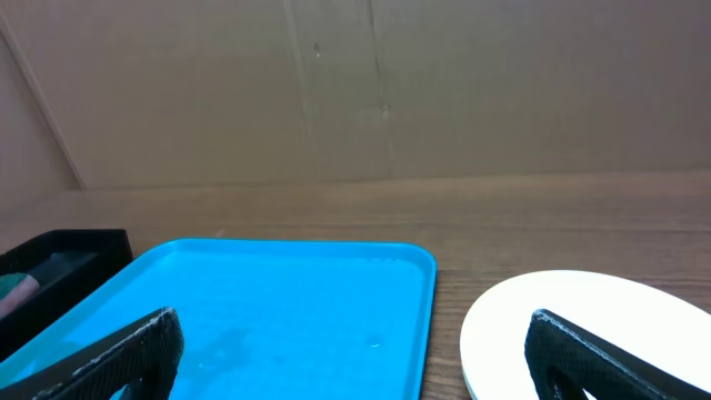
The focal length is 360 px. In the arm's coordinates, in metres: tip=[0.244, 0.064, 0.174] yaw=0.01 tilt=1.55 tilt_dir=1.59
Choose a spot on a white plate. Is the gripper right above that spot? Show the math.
White plate: at (633, 315)
Spot straight below the gripper: below the picture
Error right in the picture ≈ 0.196 m
Error up in the picture ≈ 0.146 m
Picture right, in the arm's axes = (cos(yaw), sin(yaw)) = (cos(0.01), sin(0.01)) = (1.000, 0.010)
Picture up, in the arm's axes = (-sin(yaw), cos(yaw)) = (-0.010, 1.000)
Move = error right · picture right + error up · picture up = 0.196 · (1.000, 0.010) + 0.146 · (-0.010, 1.000) = (0.195, 0.148) m
Goal = tip + move = (0.244, 0.064) + (0.195, 0.148) = (0.439, 0.212) m
Distance to move = √(0.195² + 0.148²) = 0.245 m
Lined up (within 0.02 m)? 0.245 ≥ 0.02, so no
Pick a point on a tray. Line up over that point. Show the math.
Tray: at (304, 312)
Spot straight below the gripper: below the picture
Error right in the picture ≈ -0.082 m
Error up in the picture ≈ 0.211 m
Picture right, in the arm's axes = (cos(yaw), sin(yaw)) = (cos(0.01), sin(0.01)) = (1.000, 0.010)
Picture up, in the arm's axes = (-sin(yaw), cos(yaw)) = (-0.010, 1.000)
Move = error right · picture right + error up · picture up = -0.082 · (1.000, 0.010) + 0.211 · (-0.010, 1.000) = (-0.084, 0.210) m
Goal = tip + move = (0.244, 0.064) + (-0.084, 0.210) = (0.160, 0.274) m
Distance to move = √((-0.084)² + 0.210²) = 0.226 m
Lined up before the move (within 0.02 m)? 0.226 ≥ 0.02, so no
